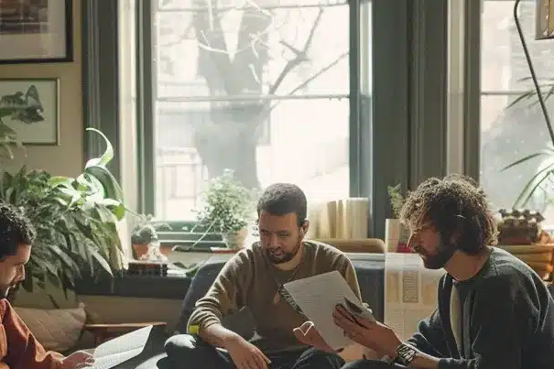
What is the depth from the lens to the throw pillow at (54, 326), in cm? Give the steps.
Edge pixels: (14, 311), (85, 312)
True size across the view ≈ 27.4 cm
Size in pixels = √((85 − 14)² + (312 − 311)²) = 71 px
Focal length ≈ 1490 px
Distance = focal length × true size / size in pixels = 1490 × 27.4 / 71 = 575.0 cm
